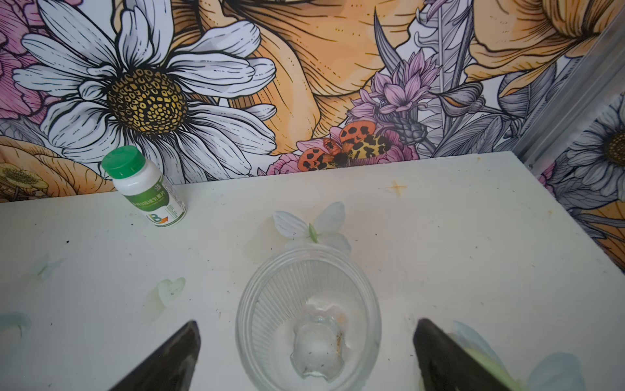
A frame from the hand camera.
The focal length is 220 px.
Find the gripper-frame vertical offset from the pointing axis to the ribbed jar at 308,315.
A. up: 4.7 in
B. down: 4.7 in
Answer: B
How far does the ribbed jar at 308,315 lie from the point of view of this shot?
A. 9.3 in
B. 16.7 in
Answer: A
